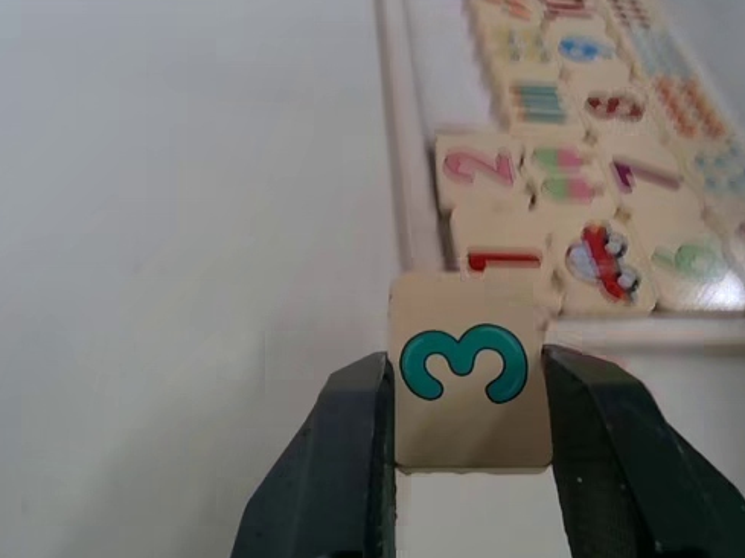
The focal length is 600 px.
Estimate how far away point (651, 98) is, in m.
0.221
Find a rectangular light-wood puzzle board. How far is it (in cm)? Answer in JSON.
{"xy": [572, 160], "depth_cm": 19.2}
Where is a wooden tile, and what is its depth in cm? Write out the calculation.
Location: (466, 337)
Endpoints: (460, 275), (475, 469)
Size in pixels = √((475 - 460)² + (469 - 275)²) = 195 px
Physical size ≈ 3.2 cm
Depth = focal length · physical size / size in pixels = 600 · 3.2 / 195 = 9.8 cm
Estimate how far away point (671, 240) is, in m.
0.175
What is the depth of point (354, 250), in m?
0.164
